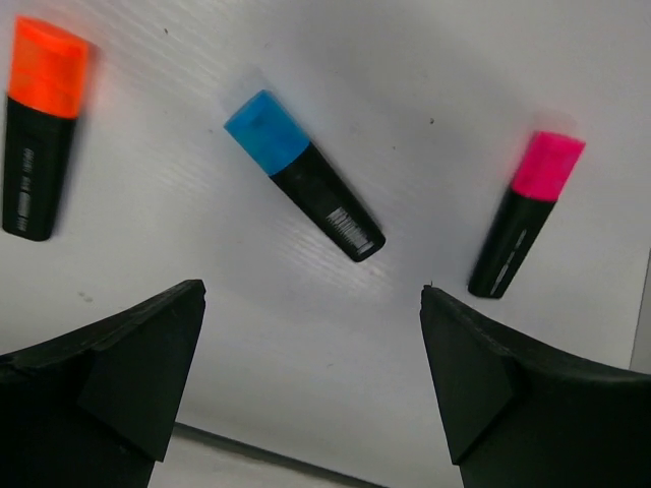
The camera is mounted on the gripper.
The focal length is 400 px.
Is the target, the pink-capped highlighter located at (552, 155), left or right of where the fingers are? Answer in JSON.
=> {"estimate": "right"}
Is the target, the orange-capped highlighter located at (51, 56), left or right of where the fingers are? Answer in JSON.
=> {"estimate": "left"}
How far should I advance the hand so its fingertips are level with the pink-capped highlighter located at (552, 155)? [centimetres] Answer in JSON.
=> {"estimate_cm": 8.4}
